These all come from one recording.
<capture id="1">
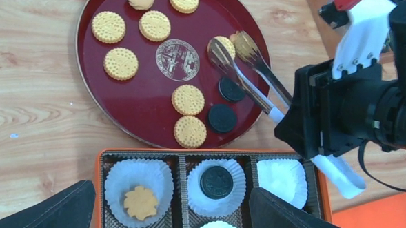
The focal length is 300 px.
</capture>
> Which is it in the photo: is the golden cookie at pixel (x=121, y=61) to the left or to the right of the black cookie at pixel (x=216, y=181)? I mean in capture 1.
Left
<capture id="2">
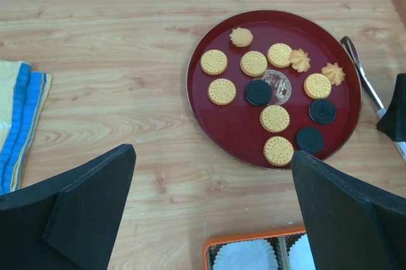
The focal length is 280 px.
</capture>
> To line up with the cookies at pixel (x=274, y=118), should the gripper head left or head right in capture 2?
Right
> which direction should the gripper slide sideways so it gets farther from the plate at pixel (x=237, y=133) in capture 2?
Left
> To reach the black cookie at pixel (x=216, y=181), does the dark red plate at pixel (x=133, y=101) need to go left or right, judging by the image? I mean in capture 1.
Right
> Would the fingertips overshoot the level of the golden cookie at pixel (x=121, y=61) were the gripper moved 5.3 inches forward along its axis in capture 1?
No
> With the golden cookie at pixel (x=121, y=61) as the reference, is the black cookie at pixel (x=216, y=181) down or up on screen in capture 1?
Down
